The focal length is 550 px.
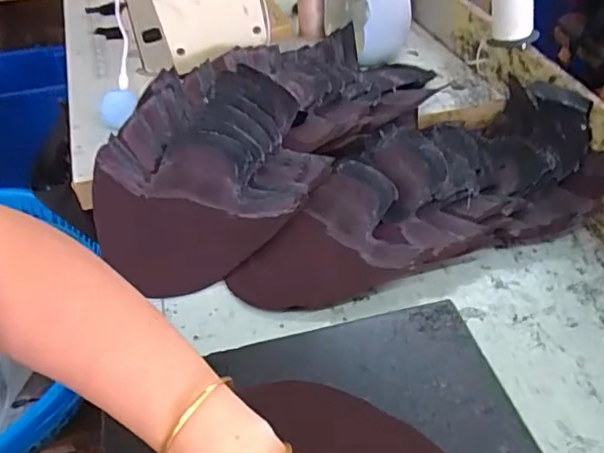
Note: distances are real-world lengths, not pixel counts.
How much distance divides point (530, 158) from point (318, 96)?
0.255m

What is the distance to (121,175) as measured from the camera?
0.605m

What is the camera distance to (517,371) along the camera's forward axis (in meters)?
0.452

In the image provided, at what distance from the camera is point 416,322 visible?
460mm

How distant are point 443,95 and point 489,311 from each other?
31.7cm

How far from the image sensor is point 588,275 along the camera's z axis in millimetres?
533

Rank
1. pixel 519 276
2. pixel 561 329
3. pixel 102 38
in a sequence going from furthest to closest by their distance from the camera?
pixel 102 38 → pixel 519 276 → pixel 561 329

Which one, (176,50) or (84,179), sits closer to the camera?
(84,179)

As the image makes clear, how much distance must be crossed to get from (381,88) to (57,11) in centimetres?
133.1

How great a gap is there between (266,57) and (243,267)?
1.073 feet

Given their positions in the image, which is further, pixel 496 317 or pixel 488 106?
pixel 488 106

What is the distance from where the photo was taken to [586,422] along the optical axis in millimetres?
414

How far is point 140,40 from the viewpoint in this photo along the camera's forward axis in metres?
0.898

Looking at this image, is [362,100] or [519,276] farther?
[362,100]

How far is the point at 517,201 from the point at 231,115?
322 mm

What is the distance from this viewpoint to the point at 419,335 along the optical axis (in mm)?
451

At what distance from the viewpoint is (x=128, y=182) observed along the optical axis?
1.974 ft

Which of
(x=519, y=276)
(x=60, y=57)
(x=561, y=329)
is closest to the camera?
(x=561, y=329)

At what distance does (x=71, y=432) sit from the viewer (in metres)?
0.729

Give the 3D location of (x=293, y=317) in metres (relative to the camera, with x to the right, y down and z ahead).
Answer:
(-0.007, 0.087, 0.511)

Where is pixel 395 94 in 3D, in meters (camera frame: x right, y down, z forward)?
(0.115, -0.157, 0.674)

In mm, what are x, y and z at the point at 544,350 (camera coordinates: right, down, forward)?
(219, 112, 469)

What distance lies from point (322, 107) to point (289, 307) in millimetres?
258
